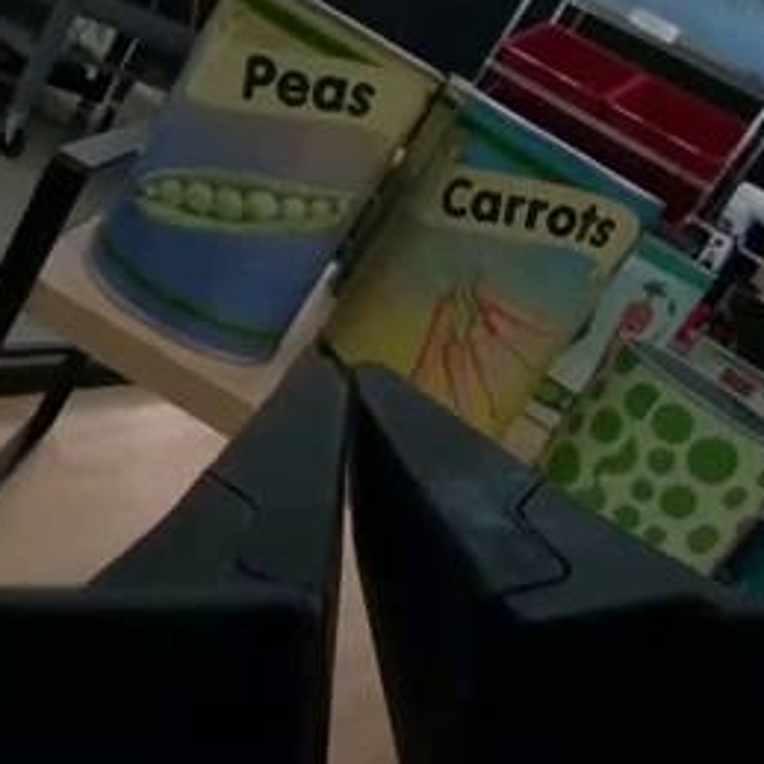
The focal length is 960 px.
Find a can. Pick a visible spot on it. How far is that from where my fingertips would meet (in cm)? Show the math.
Where the fingertips would meet: at (360, 414), depth ≈ 11.0 cm
Can: at (302, 92), depth ≈ 25.8 cm
Forward = object depth − fingertip depth = 25.8 − 11.0 = 14.8 cm
Right of the fingertips ≈ -0.2 cm
Down from the fingertips ≈ -6.1 cm
Total distance = √(forward² + right² + down²) = √(14.8² + (-0.2)² + (-6.1)²) = 16.0 cm
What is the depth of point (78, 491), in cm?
43.7
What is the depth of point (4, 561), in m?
0.372
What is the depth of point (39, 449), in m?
0.453
